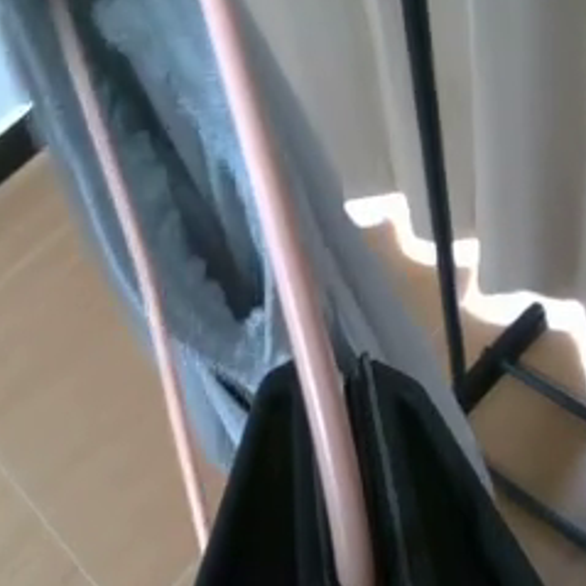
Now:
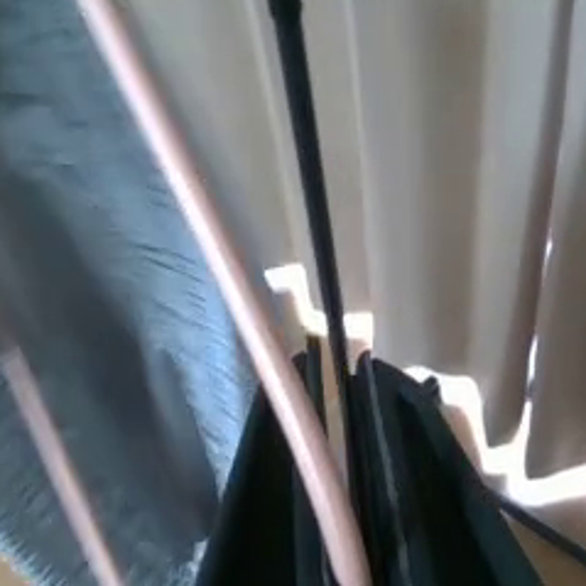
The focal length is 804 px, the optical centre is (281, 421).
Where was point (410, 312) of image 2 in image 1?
[518, 235]
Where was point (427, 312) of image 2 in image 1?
[536, 234]
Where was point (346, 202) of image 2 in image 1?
[454, 120]
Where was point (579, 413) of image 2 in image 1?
out of view
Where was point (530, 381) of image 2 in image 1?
out of view
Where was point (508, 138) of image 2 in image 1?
out of view
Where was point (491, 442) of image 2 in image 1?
out of view
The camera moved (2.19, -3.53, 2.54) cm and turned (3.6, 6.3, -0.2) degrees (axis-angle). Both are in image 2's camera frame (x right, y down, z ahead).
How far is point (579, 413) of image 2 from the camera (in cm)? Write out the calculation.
Match in image 1: out of view, so can't triangulate
Depth by eye: about 97.3 cm
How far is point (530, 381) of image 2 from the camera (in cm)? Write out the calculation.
Match in image 1: out of view, so can't triangulate
Depth by eye: about 101.4 cm
